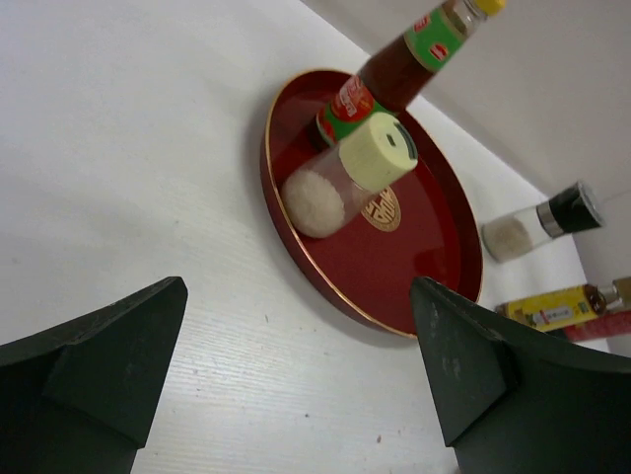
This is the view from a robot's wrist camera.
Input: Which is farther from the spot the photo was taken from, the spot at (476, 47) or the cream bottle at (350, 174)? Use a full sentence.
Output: Of the pair the spot at (476, 47) and the cream bottle at (350, 174), the one farther out is the spot at (476, 47).
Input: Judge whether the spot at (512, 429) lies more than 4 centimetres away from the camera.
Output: Yes.
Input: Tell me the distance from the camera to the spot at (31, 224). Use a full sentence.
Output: The distance between the camera and the spot at (31, 224) comes out to 21.5 centimetres.
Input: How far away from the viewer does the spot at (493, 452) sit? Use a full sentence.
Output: From the lens, the spot at (493, 452) is about 8.4 centimetres away.
